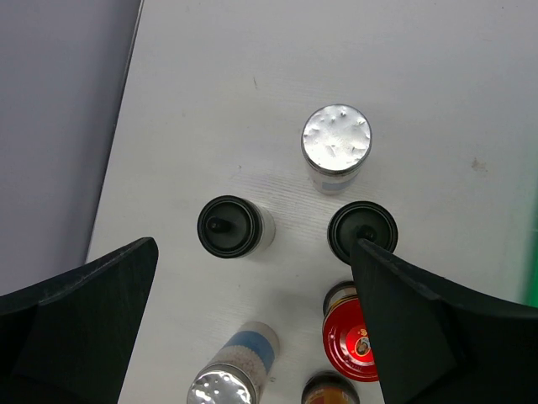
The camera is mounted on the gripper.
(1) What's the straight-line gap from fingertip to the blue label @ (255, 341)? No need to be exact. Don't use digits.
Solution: two hundred thirty millimetres
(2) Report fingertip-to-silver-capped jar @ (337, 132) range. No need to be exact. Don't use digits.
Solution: one hundred fifty-six millimetres
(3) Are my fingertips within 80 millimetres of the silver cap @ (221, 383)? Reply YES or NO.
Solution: NO
